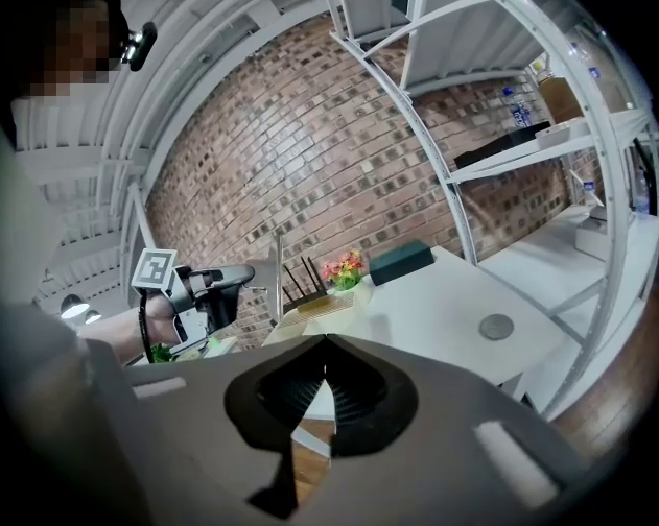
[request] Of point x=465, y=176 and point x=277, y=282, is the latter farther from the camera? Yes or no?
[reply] No
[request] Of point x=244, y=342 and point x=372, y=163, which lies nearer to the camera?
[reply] Point x=372, y=163
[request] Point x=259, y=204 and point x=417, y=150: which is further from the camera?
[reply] Point x=259, y=204
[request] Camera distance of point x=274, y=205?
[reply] About 74.5 centimeters
